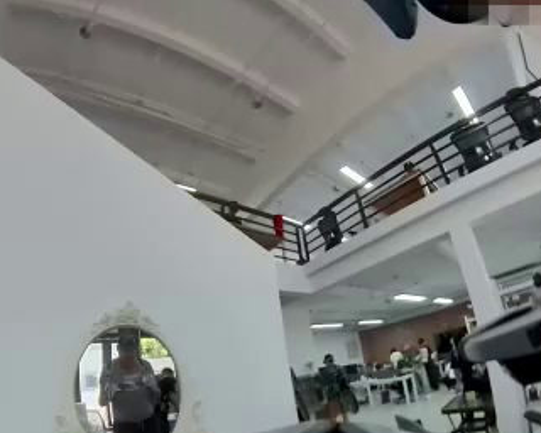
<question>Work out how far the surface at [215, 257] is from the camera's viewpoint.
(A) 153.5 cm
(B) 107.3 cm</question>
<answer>(A) 153.5 cm</answer>
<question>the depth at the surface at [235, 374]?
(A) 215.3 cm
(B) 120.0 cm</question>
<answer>(B) 120.0 cm</answer>
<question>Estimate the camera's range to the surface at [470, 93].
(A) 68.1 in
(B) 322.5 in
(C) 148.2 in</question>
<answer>(C) 148.2 in</answer>
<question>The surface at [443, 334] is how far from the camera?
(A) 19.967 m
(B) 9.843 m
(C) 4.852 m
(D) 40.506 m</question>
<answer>(C) 4.852 m</answer>
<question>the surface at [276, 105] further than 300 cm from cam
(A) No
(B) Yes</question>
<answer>(B) Yes</answer>
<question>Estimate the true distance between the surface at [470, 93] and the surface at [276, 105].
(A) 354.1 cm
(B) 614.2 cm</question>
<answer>(A) 354.1 cm</answer>
